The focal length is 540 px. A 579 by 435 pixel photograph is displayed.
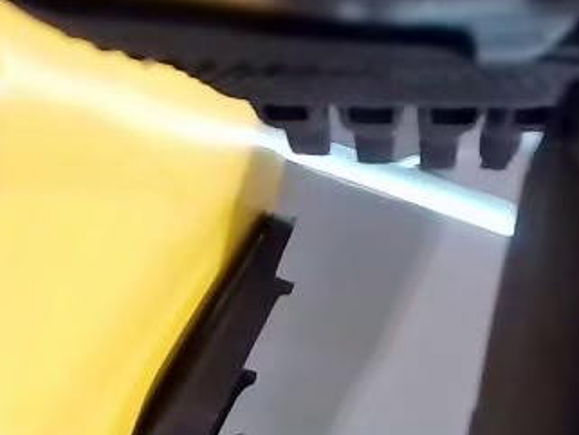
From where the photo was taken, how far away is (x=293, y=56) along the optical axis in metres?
0.066

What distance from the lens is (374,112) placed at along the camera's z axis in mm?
93

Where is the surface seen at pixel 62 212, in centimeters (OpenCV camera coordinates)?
(-6.5, -0.2, 18.0)

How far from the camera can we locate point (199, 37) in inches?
2.58

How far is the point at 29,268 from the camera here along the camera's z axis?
0.175 metres

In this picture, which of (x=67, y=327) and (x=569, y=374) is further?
(x=67, y=327)

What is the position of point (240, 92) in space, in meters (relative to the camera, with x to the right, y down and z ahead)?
(-0.006, -0.017, 0.078)

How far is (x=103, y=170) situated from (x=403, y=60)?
0.152m

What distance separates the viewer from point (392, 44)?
59 mm

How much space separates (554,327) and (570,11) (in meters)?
0.034

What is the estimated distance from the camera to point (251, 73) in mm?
72

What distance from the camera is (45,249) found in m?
0.180

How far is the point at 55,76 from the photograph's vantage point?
0.492ft

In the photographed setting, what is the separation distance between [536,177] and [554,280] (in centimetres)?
1.3

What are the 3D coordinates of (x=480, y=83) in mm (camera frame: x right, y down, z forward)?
(24, -17, 65)

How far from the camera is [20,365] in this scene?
7.53 inches

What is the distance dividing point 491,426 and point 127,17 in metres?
0.067

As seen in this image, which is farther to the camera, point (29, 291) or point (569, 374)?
point (29, 291)

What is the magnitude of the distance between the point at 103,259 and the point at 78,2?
17.0 cm

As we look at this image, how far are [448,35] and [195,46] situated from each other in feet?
0.098
